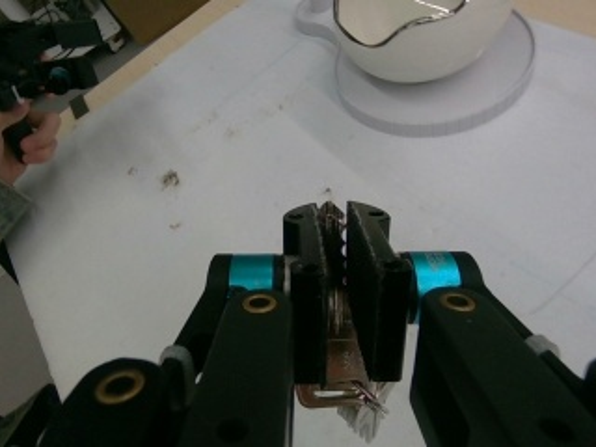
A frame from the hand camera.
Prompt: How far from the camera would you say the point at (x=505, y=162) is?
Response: Around 11.7 inches.

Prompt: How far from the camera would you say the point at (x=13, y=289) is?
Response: Around 50.9 inches.

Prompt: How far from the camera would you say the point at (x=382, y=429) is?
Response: Around 9.2 inches.

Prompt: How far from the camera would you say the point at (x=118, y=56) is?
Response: Around 69.2 inches.

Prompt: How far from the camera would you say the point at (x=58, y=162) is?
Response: Around 17.6 inches.

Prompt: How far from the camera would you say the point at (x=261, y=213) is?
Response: Around 13.2 inches.

